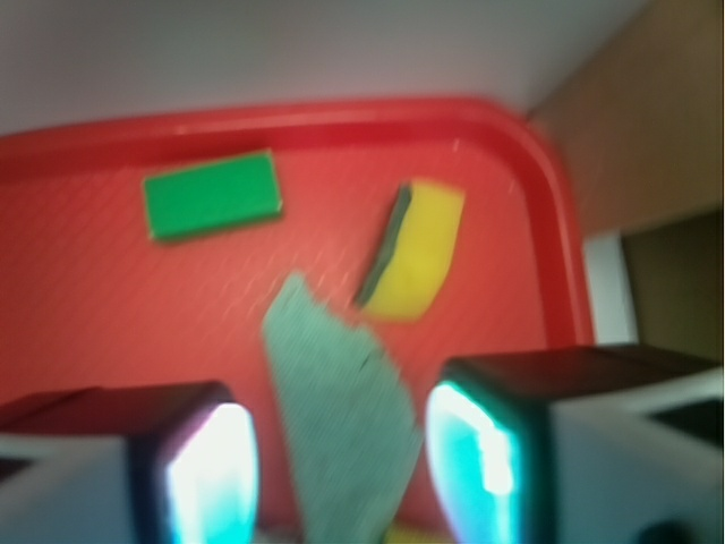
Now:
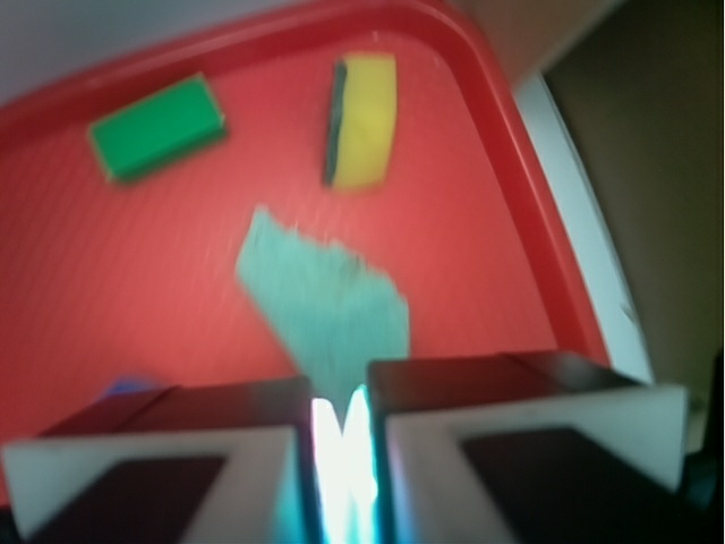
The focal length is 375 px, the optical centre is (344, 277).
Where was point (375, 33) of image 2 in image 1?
[457, 141]
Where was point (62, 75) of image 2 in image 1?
[129, 114]
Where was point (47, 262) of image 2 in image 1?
[68, 297]
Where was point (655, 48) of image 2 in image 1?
out of view
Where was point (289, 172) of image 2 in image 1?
[333, 269]
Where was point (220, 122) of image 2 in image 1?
[277, 208]
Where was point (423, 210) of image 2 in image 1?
[459, 339]
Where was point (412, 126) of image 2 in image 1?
[471, 249]
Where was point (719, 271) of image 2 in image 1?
out of view
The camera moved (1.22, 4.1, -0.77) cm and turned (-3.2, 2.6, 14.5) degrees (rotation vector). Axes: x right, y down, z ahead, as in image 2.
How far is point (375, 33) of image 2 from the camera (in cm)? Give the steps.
In image 1: (457, 141)
Lens distortion: too large to triangulate
Depth by eye ≈ 19.5 cm
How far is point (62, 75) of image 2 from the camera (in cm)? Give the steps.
In image 1: (129, 114)
Lens distortion: too large to triangulate
Depth by eye ≈ 16.4 cm
